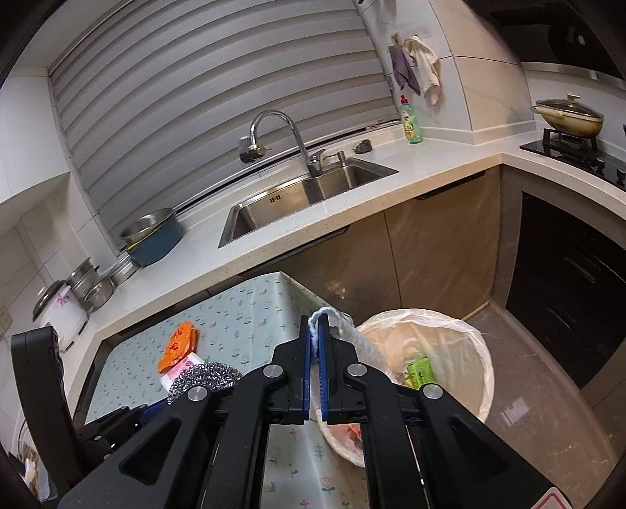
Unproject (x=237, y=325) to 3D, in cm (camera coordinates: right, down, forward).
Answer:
(-15.2, 12.4, 45.3)

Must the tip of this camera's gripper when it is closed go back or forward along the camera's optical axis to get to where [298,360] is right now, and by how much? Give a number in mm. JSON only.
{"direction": "back", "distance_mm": 38}

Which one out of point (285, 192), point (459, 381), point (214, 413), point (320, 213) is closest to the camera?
point (214, 413)

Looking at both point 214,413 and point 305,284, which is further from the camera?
point 305,284

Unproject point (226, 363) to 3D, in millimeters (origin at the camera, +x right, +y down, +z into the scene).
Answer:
(-153, 174, 380)

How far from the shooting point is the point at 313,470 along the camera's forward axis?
197 millimetres

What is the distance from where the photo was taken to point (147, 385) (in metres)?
0.389

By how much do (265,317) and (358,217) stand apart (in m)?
0.319

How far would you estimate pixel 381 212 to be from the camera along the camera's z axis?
0.596 m

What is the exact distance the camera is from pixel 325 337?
0.103 m

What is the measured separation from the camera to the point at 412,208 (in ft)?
2.006

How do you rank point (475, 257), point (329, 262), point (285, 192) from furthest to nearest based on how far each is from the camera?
point (285, 192) → point (475, 257) → point (329, 262)

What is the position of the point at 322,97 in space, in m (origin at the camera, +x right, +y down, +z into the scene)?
(0.035, -0.758, 0.926)

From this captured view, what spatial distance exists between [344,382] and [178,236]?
1028 mm

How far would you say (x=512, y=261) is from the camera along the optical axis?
73.7 centimetres

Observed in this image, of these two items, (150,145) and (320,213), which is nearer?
(320,213)

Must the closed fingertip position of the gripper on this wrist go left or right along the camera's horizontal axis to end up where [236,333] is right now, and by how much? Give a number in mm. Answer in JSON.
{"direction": "left", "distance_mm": 150}

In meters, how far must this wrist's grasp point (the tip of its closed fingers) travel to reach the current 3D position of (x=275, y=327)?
0.303

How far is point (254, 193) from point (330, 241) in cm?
58.7

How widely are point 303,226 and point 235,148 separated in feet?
2.213

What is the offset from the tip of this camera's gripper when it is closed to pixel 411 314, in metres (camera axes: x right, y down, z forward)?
(0.149, 0.043, 0.220)

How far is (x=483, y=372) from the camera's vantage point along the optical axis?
9.28 inches

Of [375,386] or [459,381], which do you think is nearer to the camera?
[375,386]

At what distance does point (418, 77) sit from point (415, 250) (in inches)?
29.71

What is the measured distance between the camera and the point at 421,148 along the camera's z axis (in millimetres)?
802

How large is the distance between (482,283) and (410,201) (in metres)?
0.606

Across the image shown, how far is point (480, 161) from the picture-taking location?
0.566 metres
